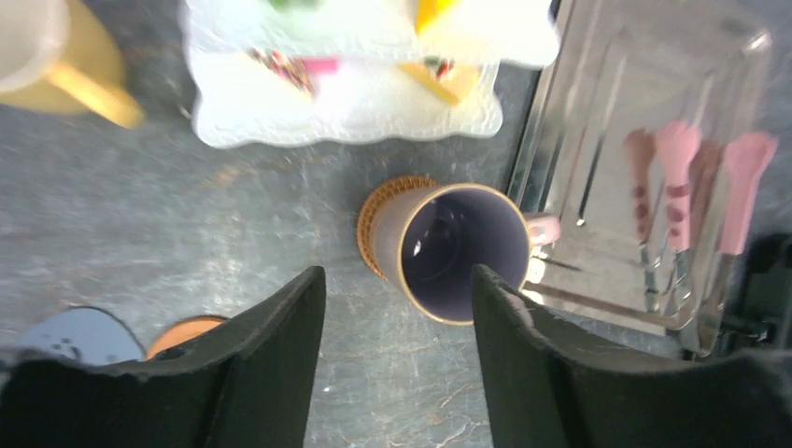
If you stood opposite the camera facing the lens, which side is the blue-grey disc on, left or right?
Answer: Right
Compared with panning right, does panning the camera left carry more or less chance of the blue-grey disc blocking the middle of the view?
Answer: More
